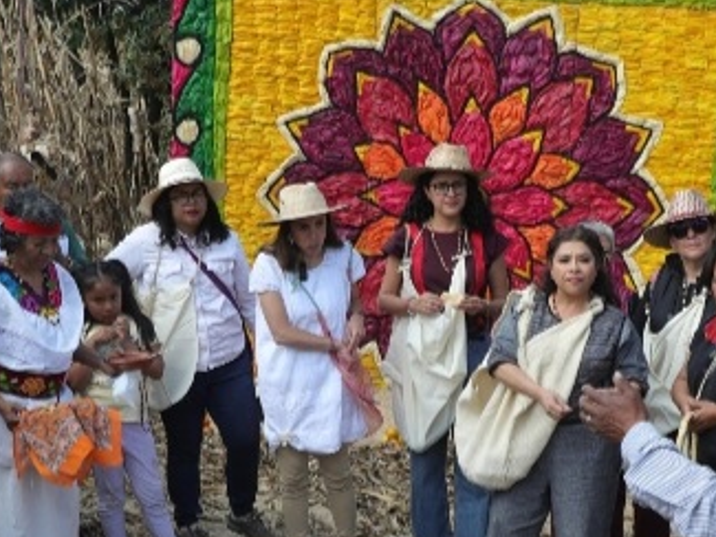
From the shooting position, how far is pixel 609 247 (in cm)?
538

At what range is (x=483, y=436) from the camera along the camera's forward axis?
4.95 meters

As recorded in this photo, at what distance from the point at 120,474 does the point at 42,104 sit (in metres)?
3.26

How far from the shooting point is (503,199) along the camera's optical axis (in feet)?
25.6

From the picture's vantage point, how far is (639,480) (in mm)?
2532

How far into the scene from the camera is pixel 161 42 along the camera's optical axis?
47.5 ft

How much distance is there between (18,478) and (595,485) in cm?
207

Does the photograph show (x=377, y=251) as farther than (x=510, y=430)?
Yes

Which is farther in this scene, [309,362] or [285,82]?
[285,82]

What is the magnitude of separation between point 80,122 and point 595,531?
4850mm

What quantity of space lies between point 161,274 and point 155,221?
0.76 ft

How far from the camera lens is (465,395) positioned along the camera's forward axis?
5026 millimetres

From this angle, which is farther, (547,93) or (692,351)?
(547,93)

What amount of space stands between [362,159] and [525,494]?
3208mm

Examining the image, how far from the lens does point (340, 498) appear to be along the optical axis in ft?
17.6

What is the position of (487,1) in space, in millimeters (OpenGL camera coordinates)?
(751, 1537, -7658)

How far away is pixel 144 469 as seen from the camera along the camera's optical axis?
213 inches

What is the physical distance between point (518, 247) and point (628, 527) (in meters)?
1.92

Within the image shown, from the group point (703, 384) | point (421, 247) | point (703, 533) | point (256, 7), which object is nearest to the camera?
point (703, 533)

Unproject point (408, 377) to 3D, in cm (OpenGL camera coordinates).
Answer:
(21, -46, -554)

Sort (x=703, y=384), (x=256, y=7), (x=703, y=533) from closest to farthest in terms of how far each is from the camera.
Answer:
(x=703, y=533)
(x=703, y=384)
(x=256, y=7)

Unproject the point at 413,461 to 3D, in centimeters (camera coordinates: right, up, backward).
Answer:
(24, -83, -564)

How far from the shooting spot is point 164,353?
5.71m
